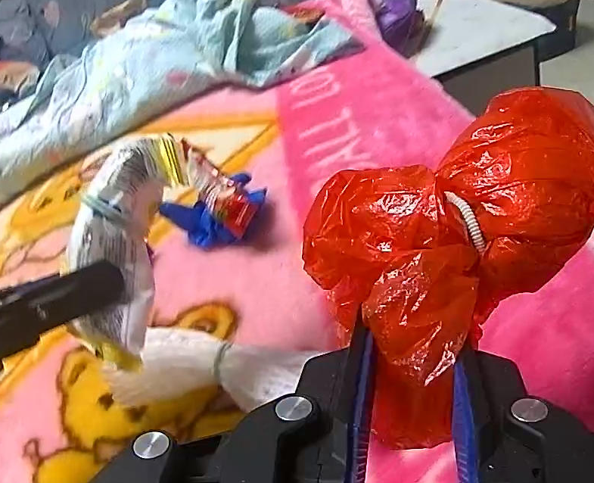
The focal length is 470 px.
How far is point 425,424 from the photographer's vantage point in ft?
0.338

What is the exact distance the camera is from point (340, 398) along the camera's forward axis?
0.086 meters

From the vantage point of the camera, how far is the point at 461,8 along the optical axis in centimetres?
86.8

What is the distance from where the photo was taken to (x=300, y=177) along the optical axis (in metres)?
0.376

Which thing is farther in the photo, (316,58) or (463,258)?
(316,58)

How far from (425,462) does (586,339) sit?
0.327 ft

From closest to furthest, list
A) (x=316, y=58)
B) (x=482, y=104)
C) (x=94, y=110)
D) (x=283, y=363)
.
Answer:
(x=283, y=363), (x=316, y=58), (x=94, y=110), (x=482, y=104)

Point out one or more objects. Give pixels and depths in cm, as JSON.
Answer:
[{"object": "knotted red plastic bag", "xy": [468, 224], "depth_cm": 10.8}]

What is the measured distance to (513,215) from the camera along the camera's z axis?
104mm

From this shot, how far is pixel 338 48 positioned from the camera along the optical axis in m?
0.515

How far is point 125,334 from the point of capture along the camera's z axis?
0.185m

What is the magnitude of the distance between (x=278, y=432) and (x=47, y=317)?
5.07 inches

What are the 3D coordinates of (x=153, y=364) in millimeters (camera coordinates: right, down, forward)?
(-84, 69, 251)

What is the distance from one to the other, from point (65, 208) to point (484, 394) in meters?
0.531

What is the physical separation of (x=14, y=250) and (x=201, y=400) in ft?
1.245

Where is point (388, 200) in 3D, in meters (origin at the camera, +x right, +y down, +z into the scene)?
(0.024, -0.010, 0.118)

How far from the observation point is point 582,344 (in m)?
0.193

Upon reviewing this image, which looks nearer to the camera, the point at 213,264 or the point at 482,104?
the point at 213,264
